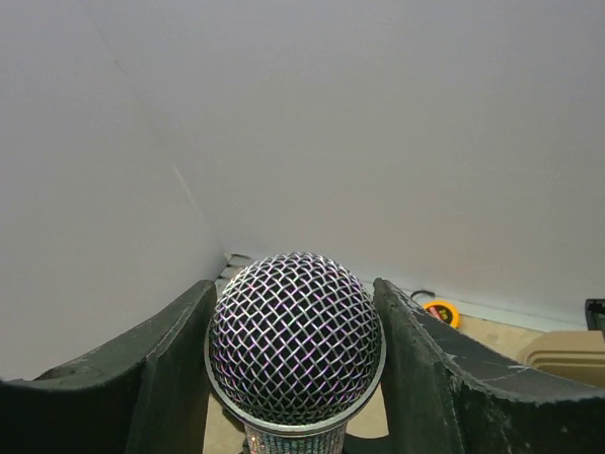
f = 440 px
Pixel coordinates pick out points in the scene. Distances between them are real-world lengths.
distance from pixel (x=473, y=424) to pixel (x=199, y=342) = 75 mm
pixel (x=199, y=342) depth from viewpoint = 120 mm
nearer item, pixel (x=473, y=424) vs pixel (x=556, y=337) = Pixel (x=473, y=424)
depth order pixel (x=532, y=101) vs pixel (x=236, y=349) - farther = Pixel (x=532, y=101)
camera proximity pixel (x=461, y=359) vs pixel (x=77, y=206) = Pixel (x=461, y=359)
